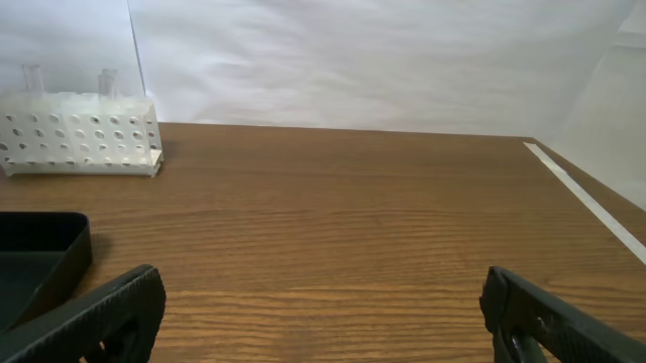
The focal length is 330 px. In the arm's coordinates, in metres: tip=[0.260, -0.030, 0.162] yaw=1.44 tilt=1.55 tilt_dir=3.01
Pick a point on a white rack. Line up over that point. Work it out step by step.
White rack: at (82, 136)
Going straight down, the gripper lands: below the image
Gap right in the image ≈ -0.300 m
Gap up in the image ≈ 0.311 m
Image right, in the arm's axes = (cos(yaw), sin(yaw)) = (cos(1.44), sin(1.44)) = (0.130, 0.991)
Image up, in the arm's axes = (-sin(yaw), cos(yaw)) = (-0.991, 0.130)
Move = gap right · image right + gap up · image up = -0.300 · (0.130, 0.991) + 0.311 · (-0.991, 0.130) = (-0.347, -0.257) m
Goal = tip + move = (0.260, -0.030) + (-0.347, -0.257) = (-0.087, -0.287) m
Distance to move = √((-0.347)² + (-0.257)²) = 0.432 m
Lined up before the move (within 0.02 m)? 0.432 ≥ 0.02, so no
